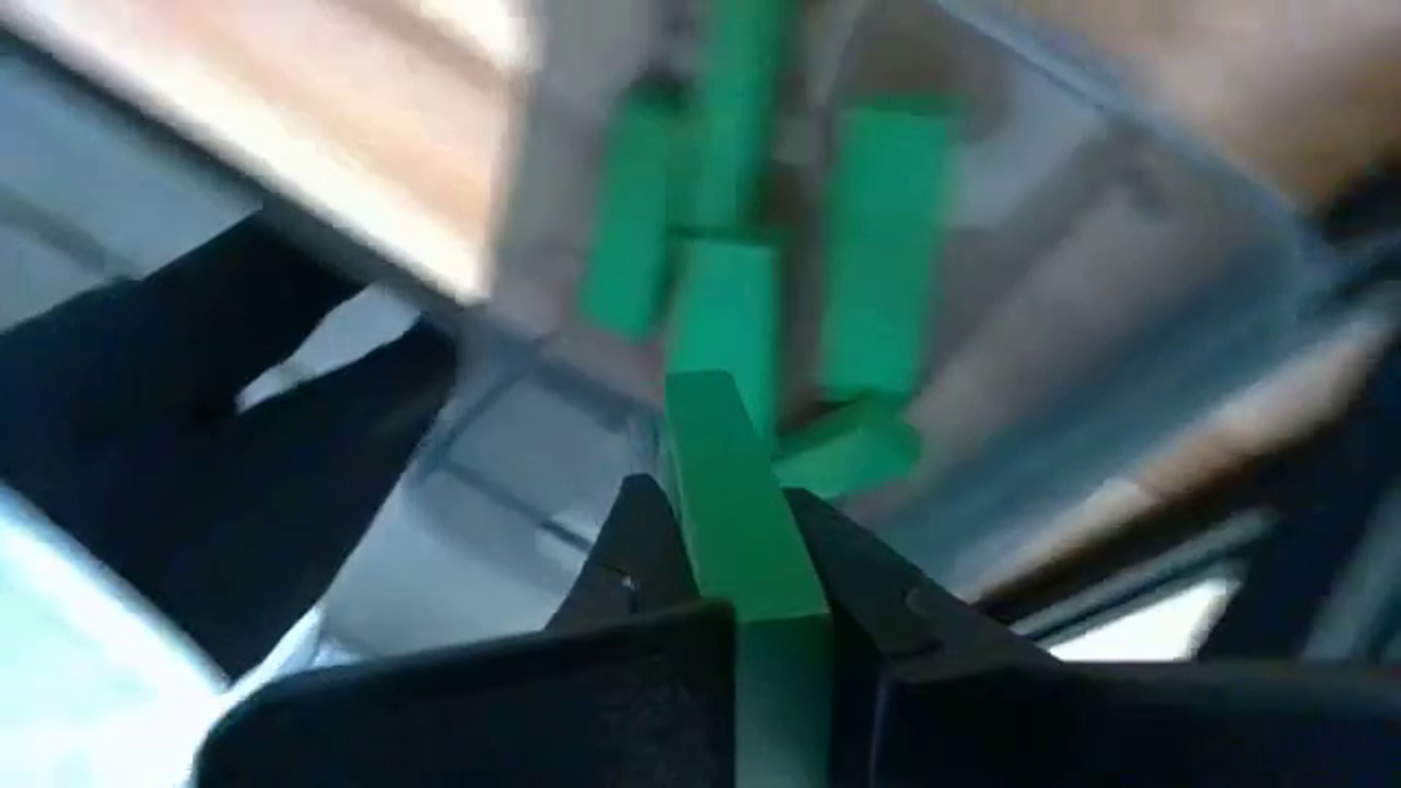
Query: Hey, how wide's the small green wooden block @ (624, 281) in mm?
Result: 22 millimetres
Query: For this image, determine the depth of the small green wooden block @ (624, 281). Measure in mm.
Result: About 221 millimetres from the camera.
